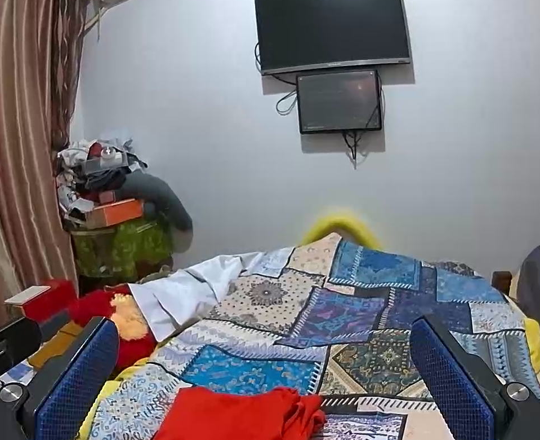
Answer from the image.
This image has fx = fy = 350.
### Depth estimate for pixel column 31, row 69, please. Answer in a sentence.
Pixel column 31, row 69 appears at a camera distance of 1.59 m.

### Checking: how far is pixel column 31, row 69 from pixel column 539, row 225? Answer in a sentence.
Pixel column 31, row 69 and pixel column 539, row 225 sit about 3.03 m from each other.

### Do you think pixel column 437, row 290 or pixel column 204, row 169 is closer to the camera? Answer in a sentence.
Out of pixel column 437, row 290 and pixel column 204, row 169, closest to the camera is pixel column 437, row 290.

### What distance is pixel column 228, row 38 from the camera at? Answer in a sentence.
The camera sees pixel column 228, row 38 at a depth of 1.71 m.

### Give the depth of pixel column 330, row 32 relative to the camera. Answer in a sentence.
Measured from the camera, pixel column 330, row 32 is 1.48 m away.

